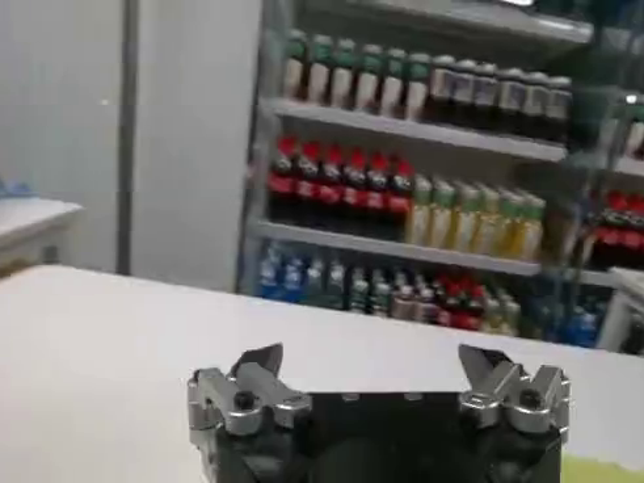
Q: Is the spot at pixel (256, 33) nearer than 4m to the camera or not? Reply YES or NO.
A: YES
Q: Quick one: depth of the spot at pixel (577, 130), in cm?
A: It's 122.7cm away.
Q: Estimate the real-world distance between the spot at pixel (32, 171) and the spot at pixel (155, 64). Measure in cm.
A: approx 72.3cm
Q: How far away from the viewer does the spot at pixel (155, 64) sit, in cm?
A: Roughly 181.4cm.
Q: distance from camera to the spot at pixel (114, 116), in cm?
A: The camera is 186.3cm from the spot at pixel (114, 116).
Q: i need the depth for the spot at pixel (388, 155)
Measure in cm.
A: The camera is 150.7cm from the spot at pixel (388, 155).
